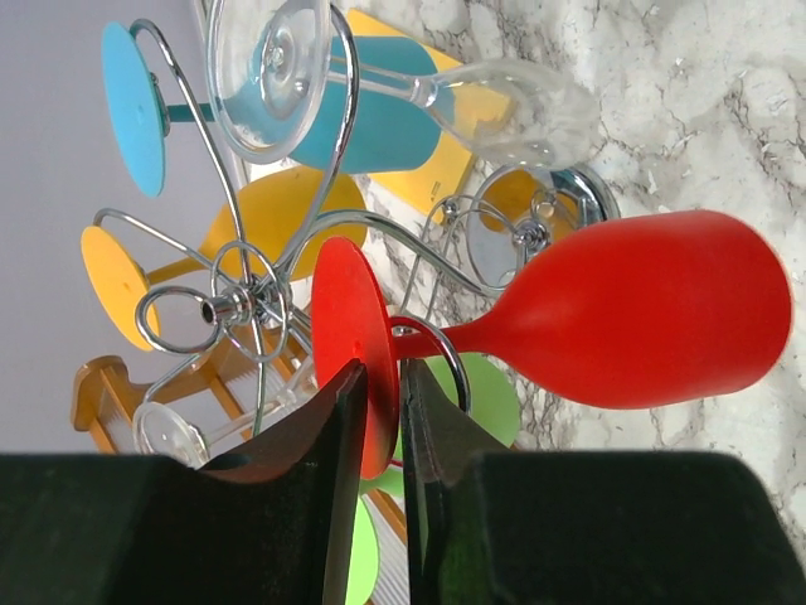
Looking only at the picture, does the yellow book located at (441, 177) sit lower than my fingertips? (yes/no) No.
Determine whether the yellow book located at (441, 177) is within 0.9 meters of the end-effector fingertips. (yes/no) Yes.
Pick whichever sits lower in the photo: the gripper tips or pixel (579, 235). The gripper tips.
